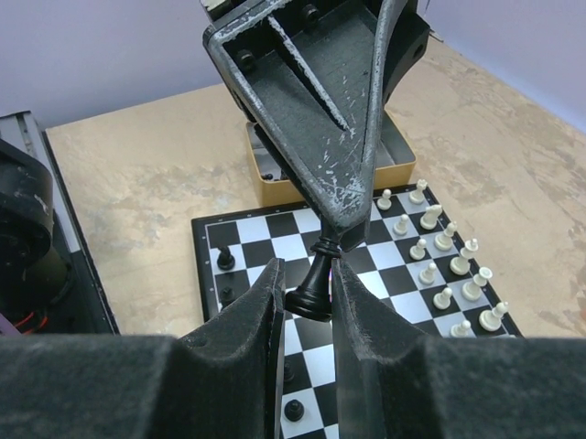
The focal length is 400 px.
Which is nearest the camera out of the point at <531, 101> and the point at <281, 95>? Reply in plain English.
the point at <281, 95>
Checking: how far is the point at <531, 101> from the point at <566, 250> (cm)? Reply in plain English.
Roughly 31.9cm in a straight line.
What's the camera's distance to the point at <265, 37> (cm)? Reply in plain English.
14.8cm.
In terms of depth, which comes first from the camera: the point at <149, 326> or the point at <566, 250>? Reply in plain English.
The point at <149, 326> is nearer.
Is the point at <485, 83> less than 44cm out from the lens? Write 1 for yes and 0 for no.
0
